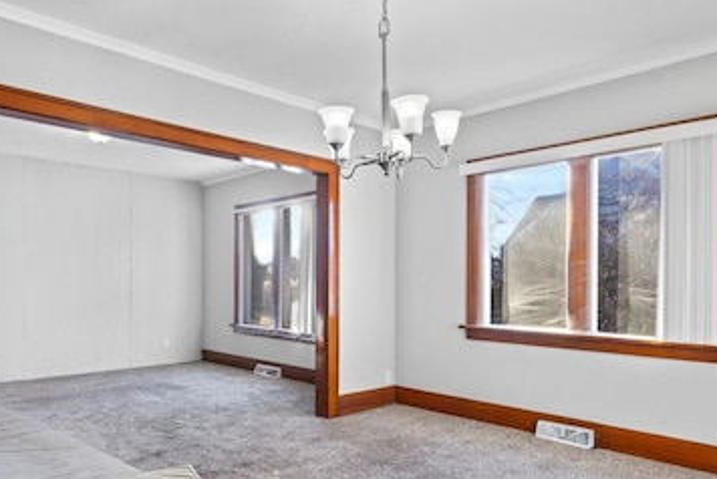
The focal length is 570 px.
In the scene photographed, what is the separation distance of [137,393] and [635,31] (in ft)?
17.0

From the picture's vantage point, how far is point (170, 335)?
766 cm

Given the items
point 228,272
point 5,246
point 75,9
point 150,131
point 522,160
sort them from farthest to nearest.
1. point 228,272
2. point 5,246
3. point 522,160
4. point 150,131
5. point 75,9

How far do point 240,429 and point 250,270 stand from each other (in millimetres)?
3397

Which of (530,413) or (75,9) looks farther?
(530,413)

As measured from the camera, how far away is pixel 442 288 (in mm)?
4931

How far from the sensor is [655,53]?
12.2 feet

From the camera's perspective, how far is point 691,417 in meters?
3.50

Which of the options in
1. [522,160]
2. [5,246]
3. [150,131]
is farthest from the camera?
[5,246]

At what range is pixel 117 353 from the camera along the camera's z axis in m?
7.12

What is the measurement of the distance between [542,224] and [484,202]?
54 centimetres

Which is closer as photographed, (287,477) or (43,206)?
(287,477)

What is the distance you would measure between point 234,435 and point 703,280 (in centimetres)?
329

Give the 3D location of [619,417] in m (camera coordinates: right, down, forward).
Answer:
(1.75, 1.21, 3.80)

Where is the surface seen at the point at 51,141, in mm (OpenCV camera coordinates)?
(-3192, -992, 5906)

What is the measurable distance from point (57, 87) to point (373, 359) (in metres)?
3.22

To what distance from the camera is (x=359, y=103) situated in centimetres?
475

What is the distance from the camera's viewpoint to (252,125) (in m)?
4.30

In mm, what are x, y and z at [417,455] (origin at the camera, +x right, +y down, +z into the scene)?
(386, 1432, 3648)

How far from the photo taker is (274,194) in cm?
702

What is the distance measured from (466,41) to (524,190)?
4.87 feet

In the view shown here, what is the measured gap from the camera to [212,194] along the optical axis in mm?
7975
